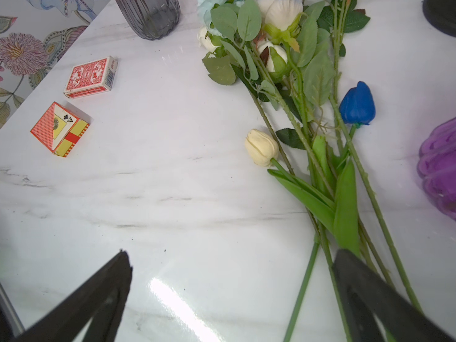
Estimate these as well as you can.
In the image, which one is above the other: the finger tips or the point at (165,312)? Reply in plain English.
In the image, the finger tips are above the point at (165,312).

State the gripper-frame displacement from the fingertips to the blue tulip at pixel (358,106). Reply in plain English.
The fingertips will meet the blue tulip at pixel (358,106) after a gripper-frame move of 134 mm to the right, 28 mm up and 155 mm forward.

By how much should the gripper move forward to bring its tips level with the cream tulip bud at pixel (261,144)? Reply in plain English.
The forward distance from the fingertips along the gripper's pointing direction to the cream tulip bud at pixel (261,144) is 149 mm.

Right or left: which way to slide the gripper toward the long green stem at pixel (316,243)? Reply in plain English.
The long green stem at pixel (316,243) lies to the gripper's right.

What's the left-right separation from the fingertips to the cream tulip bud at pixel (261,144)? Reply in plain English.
The left/right displacement of the cream tulip bud at pixel (261,144) relative to the tool tip is 33 mm to the right.

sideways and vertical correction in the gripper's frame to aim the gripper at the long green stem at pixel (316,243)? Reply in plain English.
The alignment correction needed for the long green stem at pixel (316,243) in the gripper's frame is 86 mm to the right and 85 mm down.

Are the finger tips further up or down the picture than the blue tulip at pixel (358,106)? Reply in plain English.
In the picture, the finger tips appear further down.

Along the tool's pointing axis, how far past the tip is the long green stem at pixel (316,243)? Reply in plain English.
Counting only the direction the gripper points, the long green stem at pixel (316,243) is ahead of the jaw tips by 86 mm.

